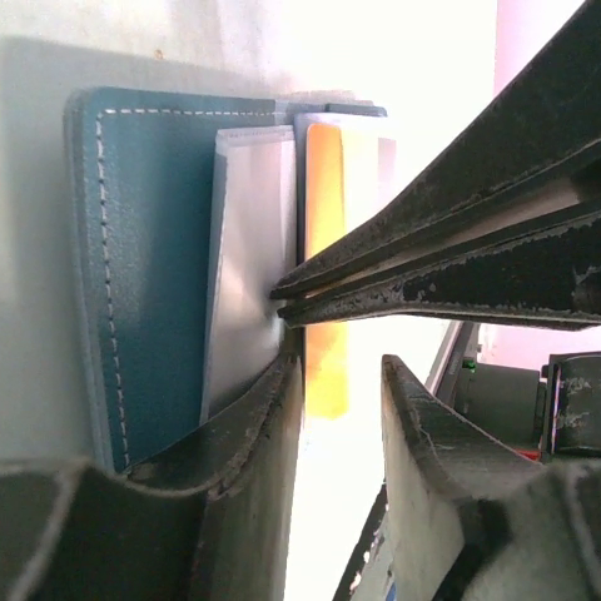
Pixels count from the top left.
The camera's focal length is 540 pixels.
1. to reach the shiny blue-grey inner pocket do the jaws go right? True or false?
false
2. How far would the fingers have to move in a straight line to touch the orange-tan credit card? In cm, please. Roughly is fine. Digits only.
4
